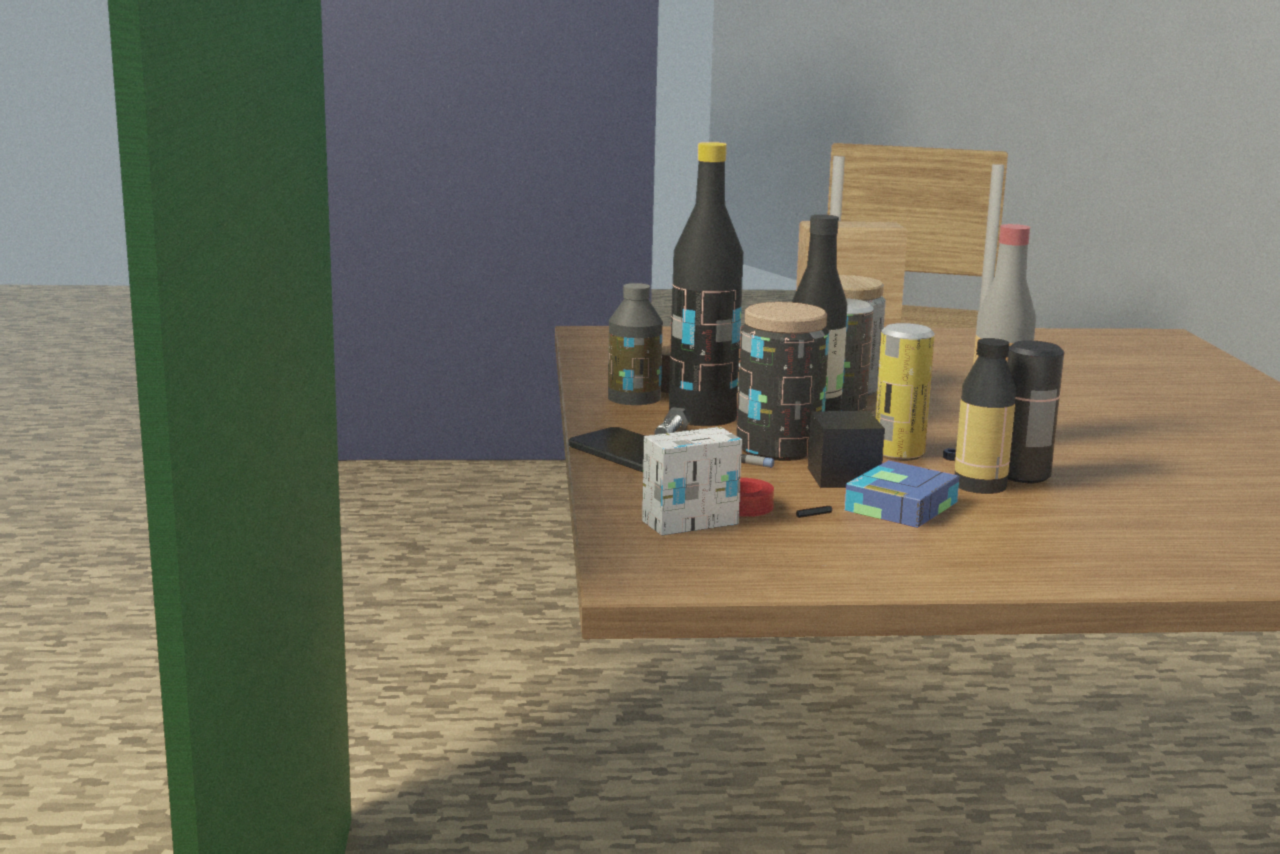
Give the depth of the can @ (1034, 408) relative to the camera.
1.47 m.
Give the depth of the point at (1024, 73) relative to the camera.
5.12 m.
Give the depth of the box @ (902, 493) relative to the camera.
1.37 m.
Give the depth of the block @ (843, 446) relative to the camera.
1.45 m.
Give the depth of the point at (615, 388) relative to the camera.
1.73 m.
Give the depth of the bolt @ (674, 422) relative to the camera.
1.60 m.
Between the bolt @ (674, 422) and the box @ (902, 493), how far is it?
0.31 m.
